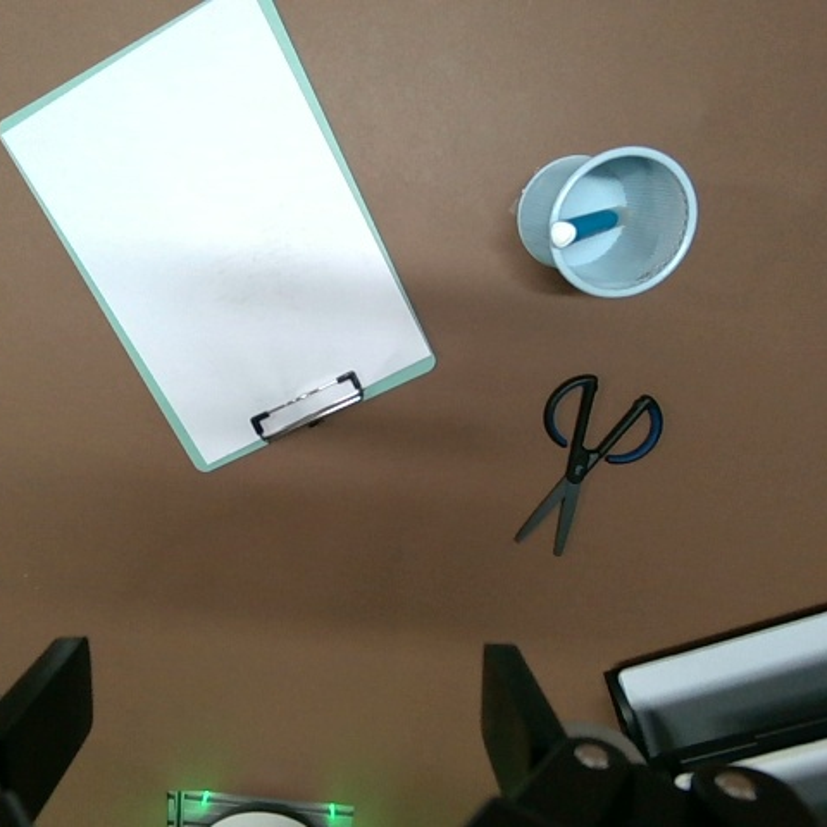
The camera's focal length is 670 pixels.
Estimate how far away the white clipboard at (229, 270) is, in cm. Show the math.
Real size ≈ 30.5 cm
Edges: (126, 48), (301, 423)
Apparent size = √((301 − 126)² + (423 − 48)²) = 414 px
Depth = focal length × real size / apparent size = 670 × 30.5 / 414 = 49.4 cm
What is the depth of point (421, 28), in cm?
46.3
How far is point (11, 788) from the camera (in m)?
0.114
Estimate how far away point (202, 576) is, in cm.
60.9
